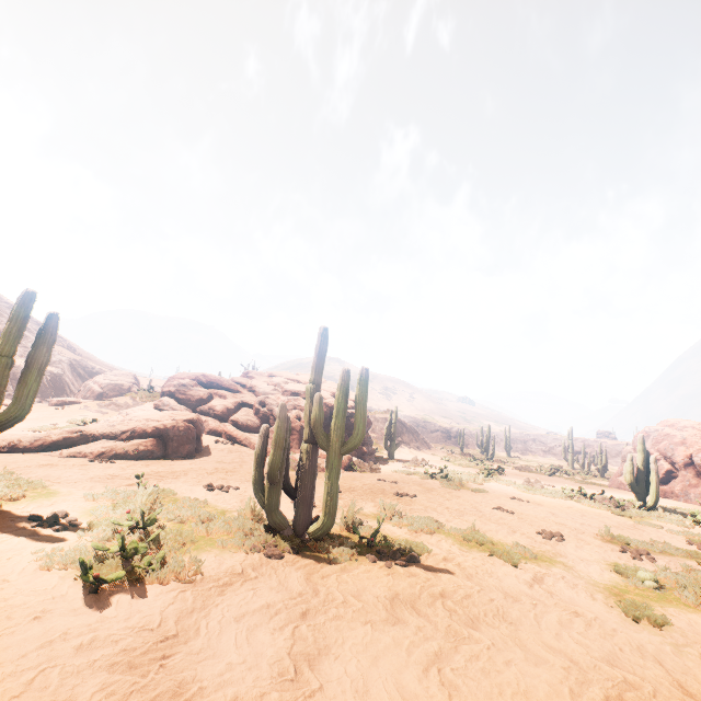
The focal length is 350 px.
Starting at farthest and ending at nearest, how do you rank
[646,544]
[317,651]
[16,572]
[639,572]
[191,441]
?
[191,441], [646,544], [639,572], [16,572], [317,651]

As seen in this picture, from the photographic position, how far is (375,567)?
5.21m

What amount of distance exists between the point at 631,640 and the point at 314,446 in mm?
4900

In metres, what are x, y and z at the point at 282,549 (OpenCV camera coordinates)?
(-1.06, 3.08, 5.43)

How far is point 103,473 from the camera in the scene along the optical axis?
28.9 feet

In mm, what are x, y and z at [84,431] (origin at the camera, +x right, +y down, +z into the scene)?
(-8514, 2580, 11234)

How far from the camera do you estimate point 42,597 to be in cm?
348

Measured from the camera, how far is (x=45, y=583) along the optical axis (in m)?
3.75

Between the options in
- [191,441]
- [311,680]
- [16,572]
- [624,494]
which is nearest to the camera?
[311,680]

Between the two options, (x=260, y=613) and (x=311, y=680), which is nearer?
(x=311, y=680)

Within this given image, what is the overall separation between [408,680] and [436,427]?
61.1 m

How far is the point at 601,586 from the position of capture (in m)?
5.68

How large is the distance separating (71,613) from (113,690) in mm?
1273

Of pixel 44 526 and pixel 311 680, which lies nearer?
pixel 311 680

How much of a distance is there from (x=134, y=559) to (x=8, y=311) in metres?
62.2

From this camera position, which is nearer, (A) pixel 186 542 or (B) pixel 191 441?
(A) pixel 186 542

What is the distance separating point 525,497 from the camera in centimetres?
1366

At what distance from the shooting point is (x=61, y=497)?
654cm

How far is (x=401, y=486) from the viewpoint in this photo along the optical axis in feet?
41.4

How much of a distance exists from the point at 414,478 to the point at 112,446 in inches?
454

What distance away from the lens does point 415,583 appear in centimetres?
491

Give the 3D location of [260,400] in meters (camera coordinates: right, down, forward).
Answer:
(-4.74, 2.61, 18.39)

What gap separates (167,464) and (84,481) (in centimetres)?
330
